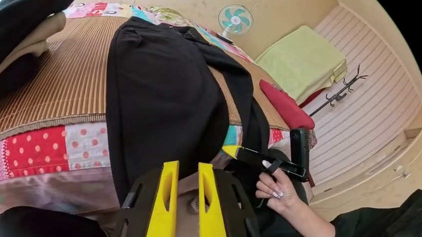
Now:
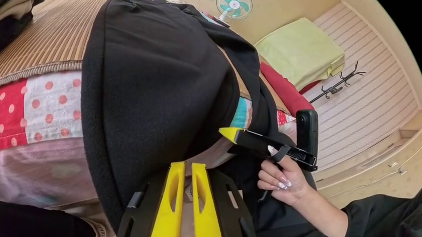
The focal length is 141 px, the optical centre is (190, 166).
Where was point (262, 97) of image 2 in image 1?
[254, 120]
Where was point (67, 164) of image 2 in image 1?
[95, 183]
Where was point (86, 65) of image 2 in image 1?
[108, 116]
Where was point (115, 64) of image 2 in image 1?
[129, 115]
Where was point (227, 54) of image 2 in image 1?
[225, 79]
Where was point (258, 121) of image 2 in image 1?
[248, 143]
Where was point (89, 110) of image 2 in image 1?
[114, 151]
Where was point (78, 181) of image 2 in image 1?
[100, 194]
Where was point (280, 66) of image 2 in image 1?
[284, 77]
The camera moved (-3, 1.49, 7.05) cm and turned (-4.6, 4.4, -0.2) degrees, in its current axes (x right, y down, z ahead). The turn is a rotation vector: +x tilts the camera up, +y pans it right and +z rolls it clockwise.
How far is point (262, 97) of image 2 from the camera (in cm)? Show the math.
Match in image 1: (254, 120)
Lens distortion: too large to triangulate
Estimated depth ~ 34.3 cm
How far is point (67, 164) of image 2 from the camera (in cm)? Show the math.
Match in image 1: (95, 183)
Lens distortion: too large to triangulate
Estimated depth ~ 15.2 cm
